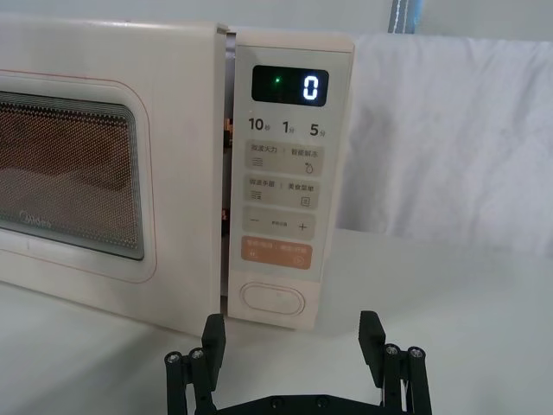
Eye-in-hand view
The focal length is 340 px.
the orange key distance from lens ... 27.7 cm
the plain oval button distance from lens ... 29.5 cm
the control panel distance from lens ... 24.1 cm
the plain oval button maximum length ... 5.6 cm
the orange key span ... 5.7 cm
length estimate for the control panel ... 23.4 cm
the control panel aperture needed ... 8.4 cm
